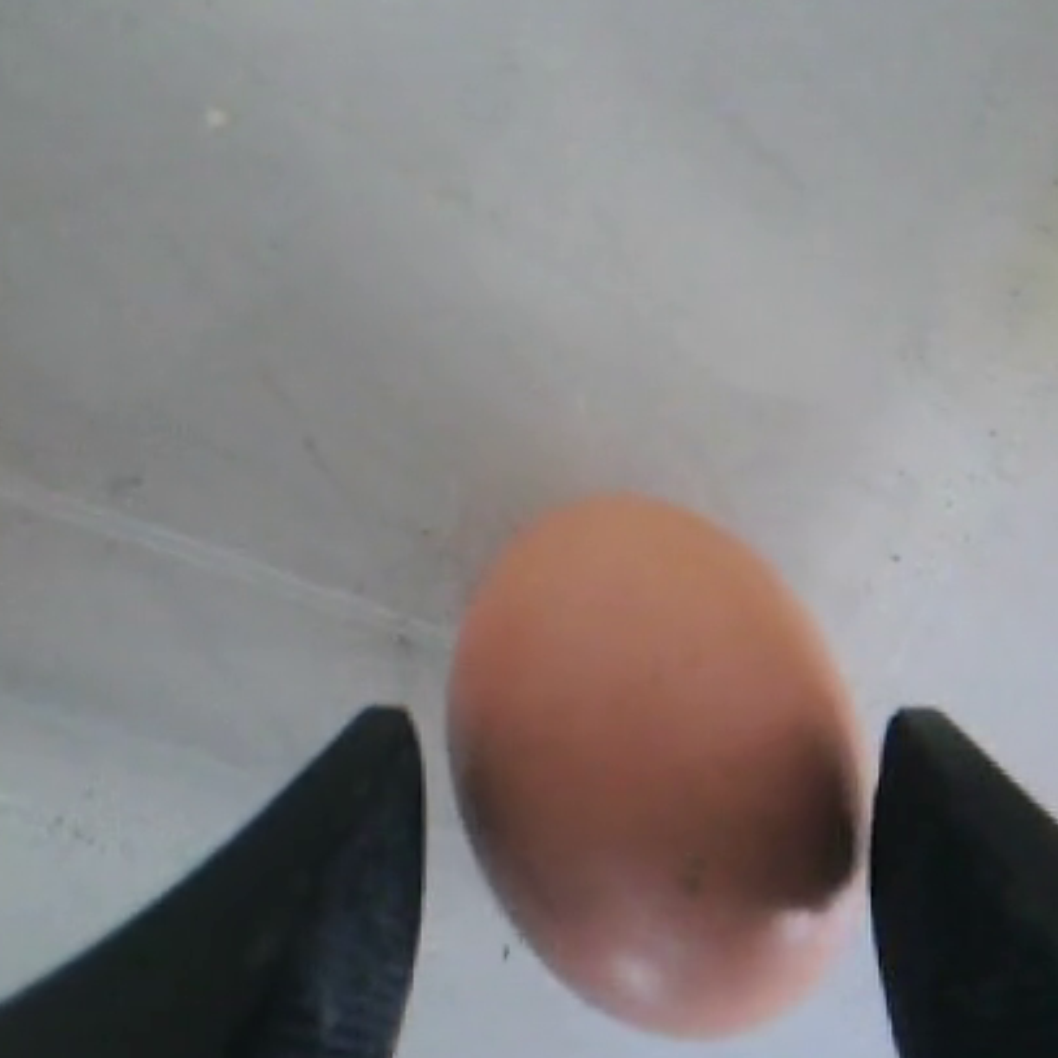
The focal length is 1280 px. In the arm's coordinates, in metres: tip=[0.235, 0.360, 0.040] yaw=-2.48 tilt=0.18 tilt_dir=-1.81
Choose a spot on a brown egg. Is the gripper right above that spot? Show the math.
Brown egg: pixel (653, 739)
Spot straight below the gripper: (658, 798)
Gap right in the image ≈ -0.004 m
Gap up in the image ≈ 0.014 m
Image right, in the arm's axes = (cos(yaw), sin(yaw)) = (cos(-2.48), sin(-2.48)) = (-0.789, -0.614)
Image up, in the arm's axes = (-sin(yaw), cos(yaw)) = (0.614, -0.789)
Move = gap right * image right + gap up * image up = -0.004 * (-0.789, -0.614) + 0.014 * (0.614, -0.789) = (0.012, -0.009) m
Target = tip + move = (0.235, 0.360) + (0.012, -0.009) = (0.247, 0.351) m
Length of the move = sqrt(0.012^2 + (-0.009)^2) = 0.015 m
Lined up (within 0.02 m)? 0.015 < 0.02, so yes
